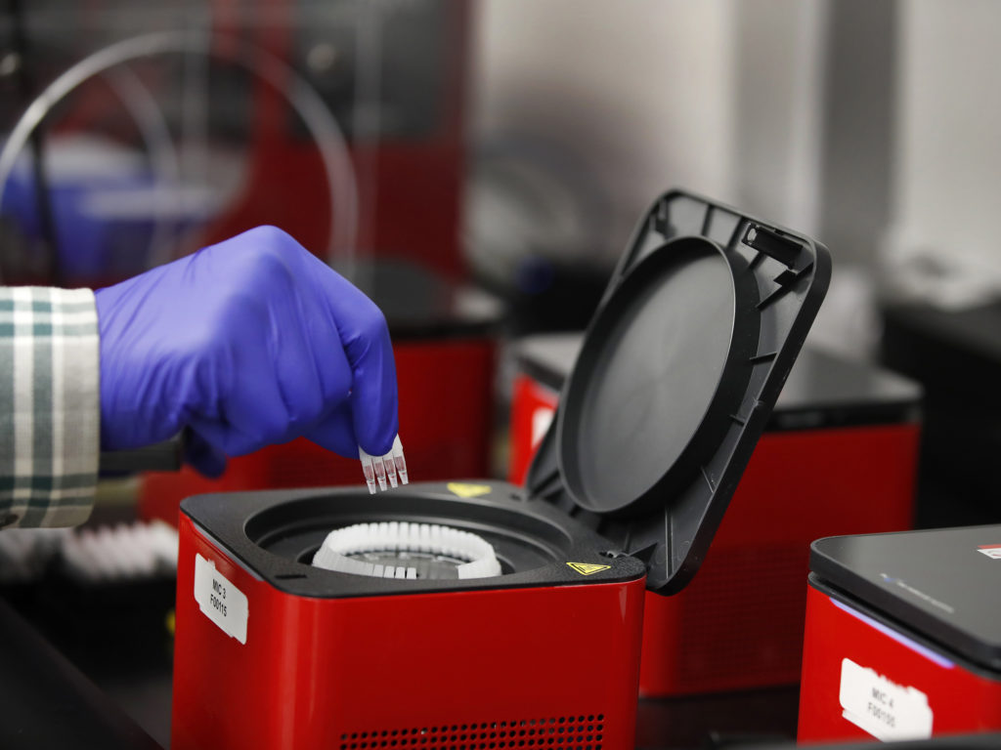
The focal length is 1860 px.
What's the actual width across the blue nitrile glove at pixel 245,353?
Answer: Around 0.093 meters, I'd say.
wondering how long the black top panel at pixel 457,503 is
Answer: Approximately 0.198 meters.
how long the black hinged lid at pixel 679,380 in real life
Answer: That's around 0.148 meters.
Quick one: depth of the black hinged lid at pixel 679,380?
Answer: 0.789 meters, roughly.
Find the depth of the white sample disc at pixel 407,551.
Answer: The camera is 0.791 meters from the white sample disc at pixel 407,551.
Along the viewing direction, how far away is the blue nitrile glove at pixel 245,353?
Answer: Approximately 0.704 meters.
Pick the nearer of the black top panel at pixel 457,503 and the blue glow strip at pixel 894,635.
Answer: The blue glow strip is the nearer one.
